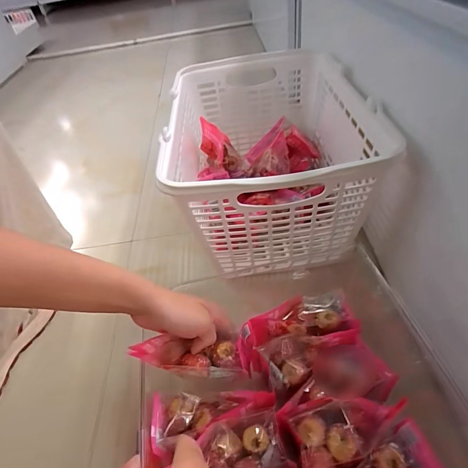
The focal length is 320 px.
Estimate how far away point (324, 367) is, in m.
0.355
